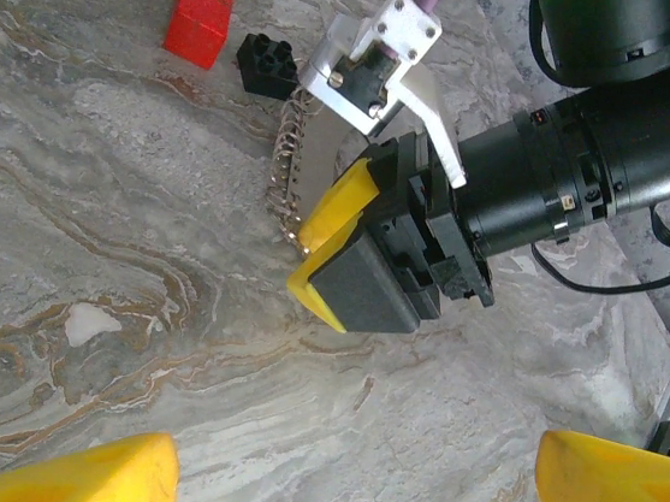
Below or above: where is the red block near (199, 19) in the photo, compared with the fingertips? Above
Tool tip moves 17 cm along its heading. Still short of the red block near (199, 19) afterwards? Yep
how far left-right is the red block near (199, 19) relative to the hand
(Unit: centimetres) 8.9 cm left
